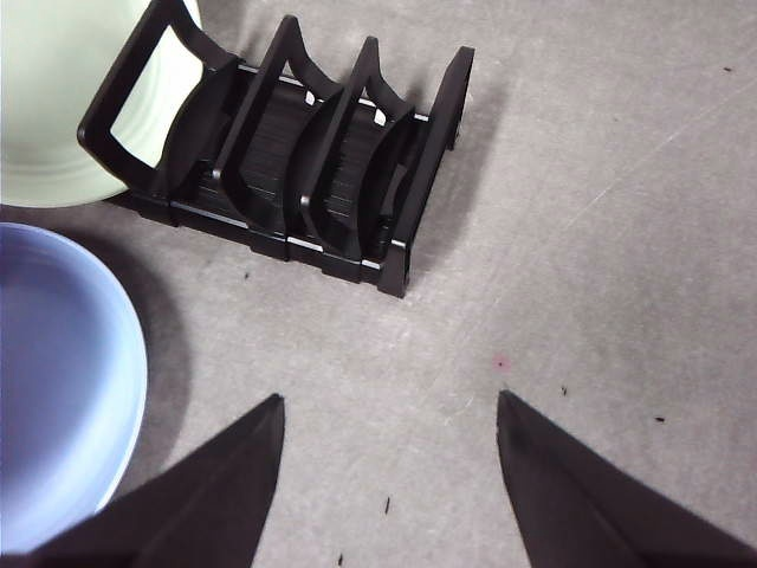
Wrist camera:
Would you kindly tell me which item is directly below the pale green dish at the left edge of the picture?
The blue dish.
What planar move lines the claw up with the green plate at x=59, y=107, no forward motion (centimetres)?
Left: 19.9 centimeters, up: 5.4 centimeters
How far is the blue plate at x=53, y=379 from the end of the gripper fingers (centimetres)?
Approx. 25.6 centimeters
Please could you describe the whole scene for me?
A black slotted rack stands on a grey, speckled surface, with a pale green round dish and a blue round dish partly visible along the left side. Two dark gripper fingers reach in from the bottom, and a small reddish dot shows on the surface.
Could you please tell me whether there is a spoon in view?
No, there is no spoon in view.
